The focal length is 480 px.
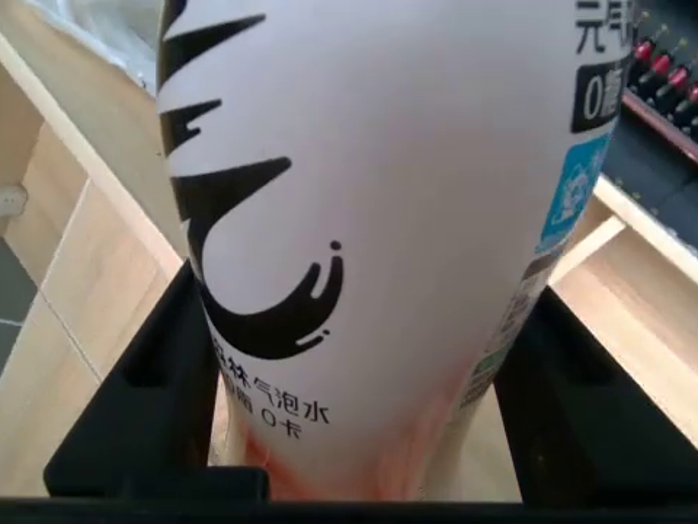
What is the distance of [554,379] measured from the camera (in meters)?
0.083

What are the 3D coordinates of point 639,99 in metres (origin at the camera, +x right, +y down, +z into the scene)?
(0.291, -0.163, 0.498)

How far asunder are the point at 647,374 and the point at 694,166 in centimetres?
29.1

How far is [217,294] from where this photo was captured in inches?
3.07

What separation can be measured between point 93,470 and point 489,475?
33.8 cm

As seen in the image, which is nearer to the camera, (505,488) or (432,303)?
(432,303)

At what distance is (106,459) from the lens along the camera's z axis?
0.065 meters

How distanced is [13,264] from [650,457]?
64.76 inches

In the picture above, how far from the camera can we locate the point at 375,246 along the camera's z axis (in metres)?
0.065

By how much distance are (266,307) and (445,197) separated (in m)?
0.032

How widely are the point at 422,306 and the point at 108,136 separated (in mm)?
359

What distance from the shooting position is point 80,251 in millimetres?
342

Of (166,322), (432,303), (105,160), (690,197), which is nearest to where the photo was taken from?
(432,303)

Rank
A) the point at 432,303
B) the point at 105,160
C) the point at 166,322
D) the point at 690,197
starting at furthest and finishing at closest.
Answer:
the point at 690,197, the point at 105,160, the point at 166,322, the point at 432,303

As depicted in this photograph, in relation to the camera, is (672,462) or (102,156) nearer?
(672,462)

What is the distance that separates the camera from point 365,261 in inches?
2.60

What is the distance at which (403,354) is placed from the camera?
7.3 cm

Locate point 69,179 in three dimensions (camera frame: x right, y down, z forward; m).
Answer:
(-0.713, -0.209, 1.165)

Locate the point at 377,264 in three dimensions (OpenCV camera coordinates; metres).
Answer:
(0.004, 0.000, 0.066)

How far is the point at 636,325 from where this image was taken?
2.140 ft

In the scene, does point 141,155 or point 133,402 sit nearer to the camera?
point 133,402

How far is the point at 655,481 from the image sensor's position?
67mm
